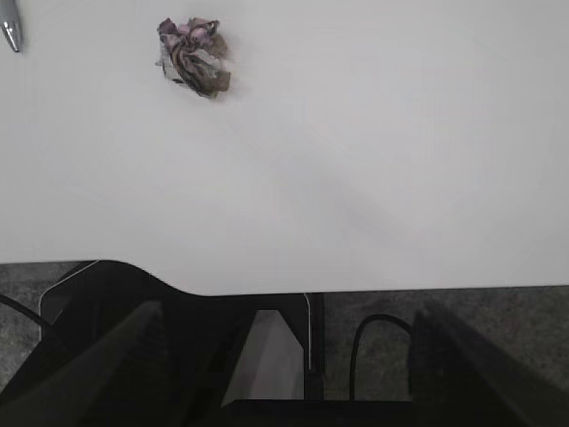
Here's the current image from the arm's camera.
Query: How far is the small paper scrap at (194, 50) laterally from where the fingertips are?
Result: Laterally, the small paper scrap at (194, 50) lies away from the gripper tips by 46 millimeters left.
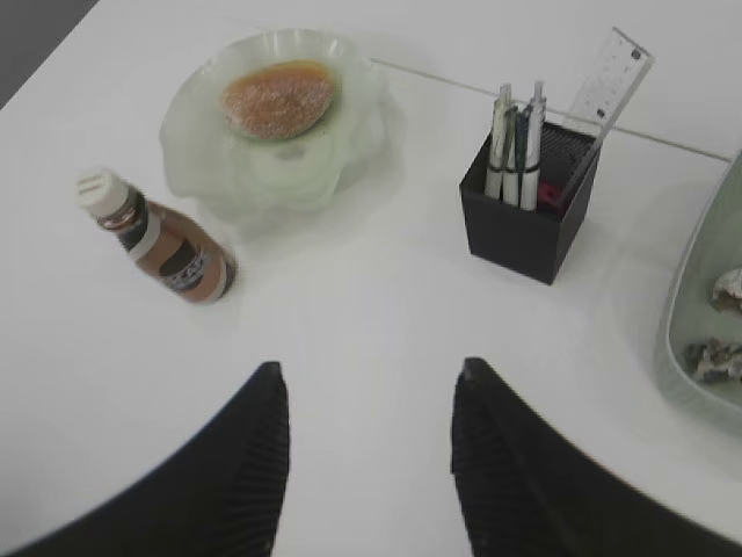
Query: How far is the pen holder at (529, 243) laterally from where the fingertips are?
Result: Laterally, the pen holder at (529, 243) lies away from the gripper tips by 120 millimeters right.
